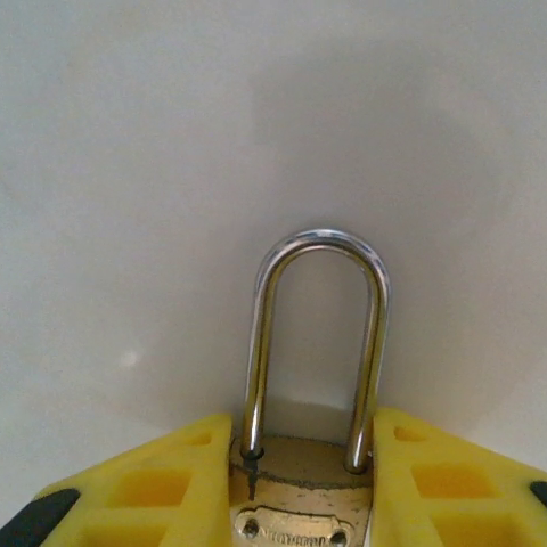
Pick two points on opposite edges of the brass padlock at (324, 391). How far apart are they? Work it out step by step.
Physical size ≈ 2.4 cm
Edge pixels: (248, 384), (375, 396)
Size in the image = √((375 − 248)² + (396 − 384)²) = 128 px
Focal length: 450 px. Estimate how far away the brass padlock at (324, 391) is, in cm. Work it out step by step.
Depth = focal length × physical size ÷ size in the image = 450 × 2.4 ÷ 128 = 8.4 cm
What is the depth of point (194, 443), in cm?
8.0
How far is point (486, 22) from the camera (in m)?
0.067
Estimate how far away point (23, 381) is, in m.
0.095
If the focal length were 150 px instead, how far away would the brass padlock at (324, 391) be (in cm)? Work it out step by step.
Depth = focal length × physical size ÷ size in the image = 150 × 2.4 ÷ 128 = 2.8 cm
